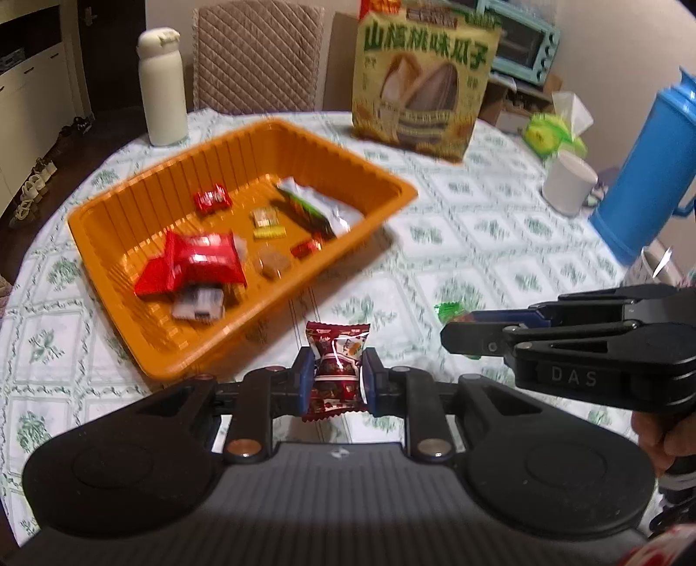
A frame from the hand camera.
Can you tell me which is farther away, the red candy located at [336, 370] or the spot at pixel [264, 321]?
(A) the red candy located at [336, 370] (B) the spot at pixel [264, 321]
B
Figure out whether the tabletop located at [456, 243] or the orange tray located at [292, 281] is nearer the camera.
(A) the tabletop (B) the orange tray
B
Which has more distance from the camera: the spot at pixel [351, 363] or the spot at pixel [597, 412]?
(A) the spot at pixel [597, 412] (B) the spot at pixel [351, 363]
A
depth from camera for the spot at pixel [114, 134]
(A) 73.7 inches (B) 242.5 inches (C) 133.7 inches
A
